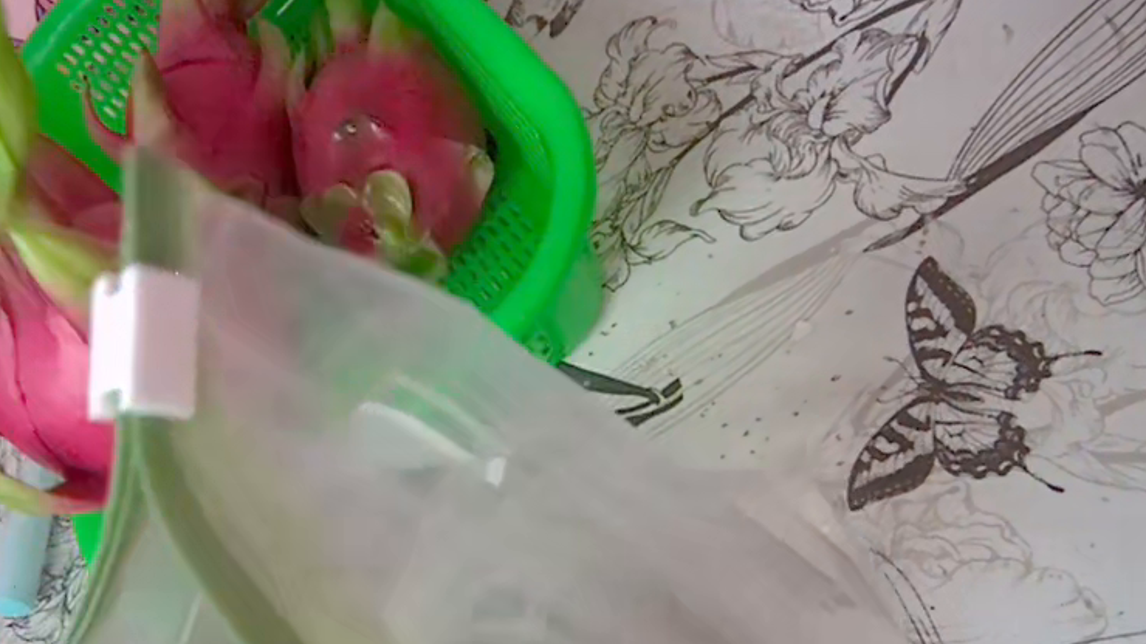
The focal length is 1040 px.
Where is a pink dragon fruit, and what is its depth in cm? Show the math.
Position in the image: (395, 166)
Edges: (295, 101), (492, 162)
Size in the image = √((492 - 295)² + (162 - 101)²) = 206 px
Physical size ≈ 9.0 cm
Distance from the camera = focal length × physical size / size in the image = 1040 × 9.0 / 206 = 45.4 cm
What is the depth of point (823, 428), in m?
0.39
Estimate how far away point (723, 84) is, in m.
0.46
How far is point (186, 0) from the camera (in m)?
0.52
